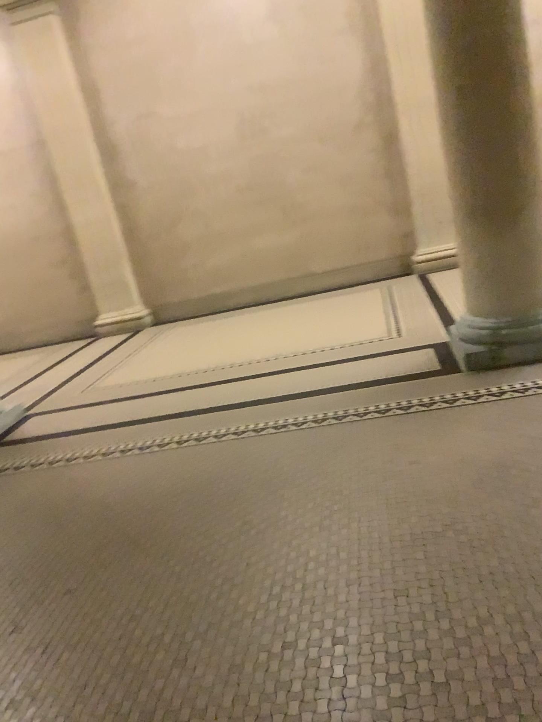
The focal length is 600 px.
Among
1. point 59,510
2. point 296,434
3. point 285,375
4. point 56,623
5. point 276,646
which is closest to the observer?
point 276,646

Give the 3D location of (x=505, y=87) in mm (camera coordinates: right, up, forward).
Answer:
(1348, 1521, 3441)

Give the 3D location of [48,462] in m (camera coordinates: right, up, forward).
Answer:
(-1.46, -0.72, 3.95)

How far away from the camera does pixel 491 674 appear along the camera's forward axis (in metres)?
1.59

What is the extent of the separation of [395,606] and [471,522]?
20.5 inches

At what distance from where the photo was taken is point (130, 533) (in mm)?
2758

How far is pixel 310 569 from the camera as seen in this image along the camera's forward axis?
86.1 inches

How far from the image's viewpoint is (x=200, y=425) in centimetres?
395

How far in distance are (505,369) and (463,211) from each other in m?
1.00

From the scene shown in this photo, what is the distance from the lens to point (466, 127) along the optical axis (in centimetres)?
353

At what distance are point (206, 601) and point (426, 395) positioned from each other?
1.94 meters

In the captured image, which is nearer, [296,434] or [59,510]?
[59,510]

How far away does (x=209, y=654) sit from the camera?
6.18 feet

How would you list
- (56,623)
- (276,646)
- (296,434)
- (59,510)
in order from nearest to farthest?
(276,646) < (56,623) < (59,510) < (296,434)

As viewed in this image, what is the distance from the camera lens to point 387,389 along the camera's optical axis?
3.83 metres

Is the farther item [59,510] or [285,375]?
[285,375]

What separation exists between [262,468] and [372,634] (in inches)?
54.4

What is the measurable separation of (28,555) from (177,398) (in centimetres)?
197

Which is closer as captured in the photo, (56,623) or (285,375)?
(56,623)

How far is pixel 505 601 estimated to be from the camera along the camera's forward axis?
182cm

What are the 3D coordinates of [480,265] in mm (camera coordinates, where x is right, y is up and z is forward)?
(1300, 545, 3719)

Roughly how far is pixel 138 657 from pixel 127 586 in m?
0.42

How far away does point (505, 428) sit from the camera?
2910 millimetres
